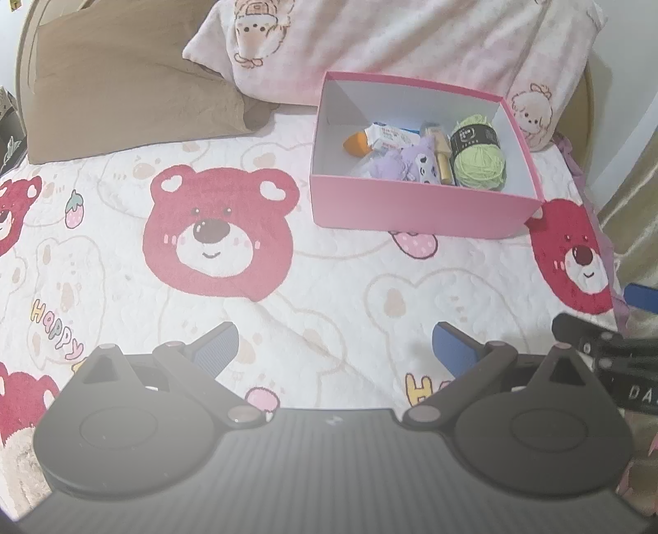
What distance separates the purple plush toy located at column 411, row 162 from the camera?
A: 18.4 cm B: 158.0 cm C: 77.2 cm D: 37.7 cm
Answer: D
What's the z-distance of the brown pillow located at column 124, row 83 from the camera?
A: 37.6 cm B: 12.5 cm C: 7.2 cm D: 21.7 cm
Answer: A
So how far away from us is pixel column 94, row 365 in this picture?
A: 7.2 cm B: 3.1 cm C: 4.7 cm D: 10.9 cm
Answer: A
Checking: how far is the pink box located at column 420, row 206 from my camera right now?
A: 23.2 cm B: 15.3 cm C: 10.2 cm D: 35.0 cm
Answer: D
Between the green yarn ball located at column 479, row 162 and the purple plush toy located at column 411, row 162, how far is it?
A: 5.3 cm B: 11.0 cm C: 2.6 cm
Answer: B
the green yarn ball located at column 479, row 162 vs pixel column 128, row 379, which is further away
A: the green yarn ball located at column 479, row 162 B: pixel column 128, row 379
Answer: A
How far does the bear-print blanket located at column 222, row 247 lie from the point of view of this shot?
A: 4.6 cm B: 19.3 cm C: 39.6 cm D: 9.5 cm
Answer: C
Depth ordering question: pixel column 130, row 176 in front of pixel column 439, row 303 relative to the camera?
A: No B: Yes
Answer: A
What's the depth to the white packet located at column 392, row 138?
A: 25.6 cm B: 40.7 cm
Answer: B
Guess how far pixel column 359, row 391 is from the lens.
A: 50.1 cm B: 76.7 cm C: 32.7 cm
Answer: C
